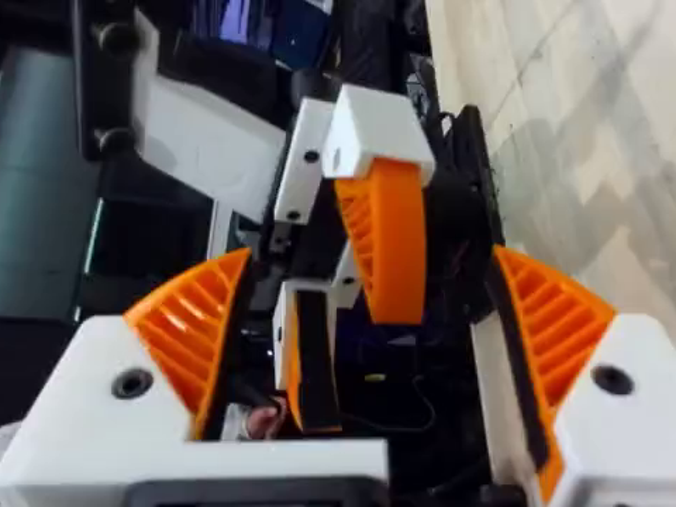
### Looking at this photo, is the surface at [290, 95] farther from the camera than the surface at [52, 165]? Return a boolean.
false

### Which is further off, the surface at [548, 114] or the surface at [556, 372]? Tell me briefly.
the surface at [548, 114]

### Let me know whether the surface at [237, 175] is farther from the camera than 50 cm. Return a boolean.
false

